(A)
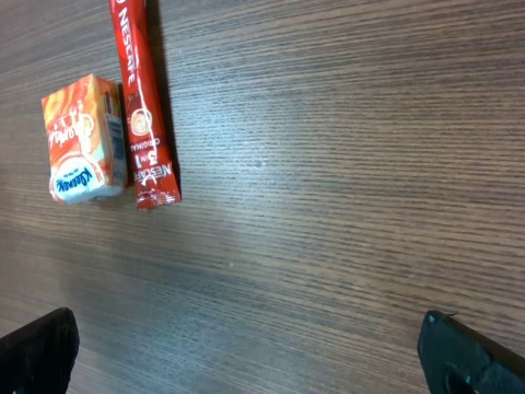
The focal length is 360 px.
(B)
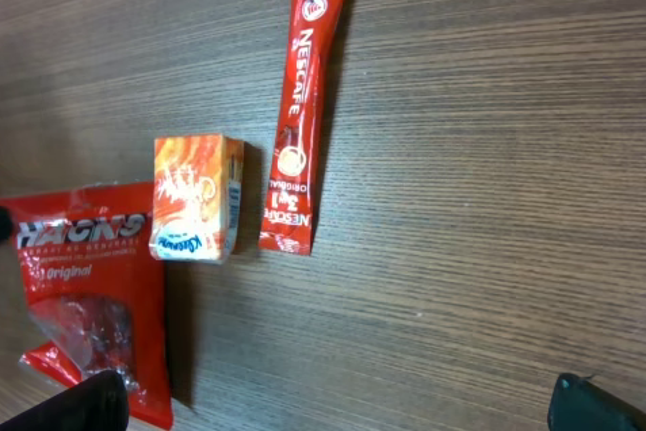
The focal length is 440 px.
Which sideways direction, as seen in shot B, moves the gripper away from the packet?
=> right
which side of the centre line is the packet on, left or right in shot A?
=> left
